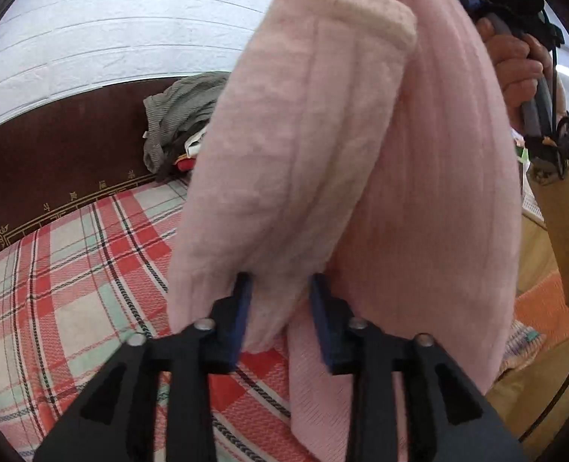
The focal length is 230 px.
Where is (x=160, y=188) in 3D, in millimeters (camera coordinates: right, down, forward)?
(-268, -91, 445)

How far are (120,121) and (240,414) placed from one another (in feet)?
1.778

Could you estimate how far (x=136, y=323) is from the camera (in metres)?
0.200

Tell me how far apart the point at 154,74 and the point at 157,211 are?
338 millimetres

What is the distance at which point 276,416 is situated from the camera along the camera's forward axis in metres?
0.142

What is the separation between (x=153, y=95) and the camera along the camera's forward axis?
375 mm

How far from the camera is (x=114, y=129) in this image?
0.361 metres

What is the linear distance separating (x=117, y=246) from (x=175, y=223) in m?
0.109

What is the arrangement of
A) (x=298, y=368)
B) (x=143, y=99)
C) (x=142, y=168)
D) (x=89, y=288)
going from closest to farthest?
1. (x=298, y=368)
2. (x=89, y=288)
3. (x=143, y=99)
4. (x=142, y=168)

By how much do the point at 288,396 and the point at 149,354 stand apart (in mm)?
145

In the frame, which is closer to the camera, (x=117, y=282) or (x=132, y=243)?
(x=117, y=282)

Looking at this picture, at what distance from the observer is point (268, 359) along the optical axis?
0.190 meters

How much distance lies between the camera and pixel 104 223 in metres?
0.327

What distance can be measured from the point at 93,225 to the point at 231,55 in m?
0.572

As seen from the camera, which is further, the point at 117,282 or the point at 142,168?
the point at 142,168

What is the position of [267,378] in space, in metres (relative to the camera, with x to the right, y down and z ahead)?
(-0.014, 0.129, 0.173)

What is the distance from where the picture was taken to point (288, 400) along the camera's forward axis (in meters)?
0.156

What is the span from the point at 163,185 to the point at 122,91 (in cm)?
24.1

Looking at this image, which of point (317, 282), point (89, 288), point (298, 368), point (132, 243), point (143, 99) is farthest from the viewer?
point (143, 99)

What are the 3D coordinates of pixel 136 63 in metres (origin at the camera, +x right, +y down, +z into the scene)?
(-0.330, -0.373, 0.337)

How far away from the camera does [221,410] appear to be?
0.139 meters

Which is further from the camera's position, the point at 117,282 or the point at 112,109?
the point at 112,109

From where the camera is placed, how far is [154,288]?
0.246 metres
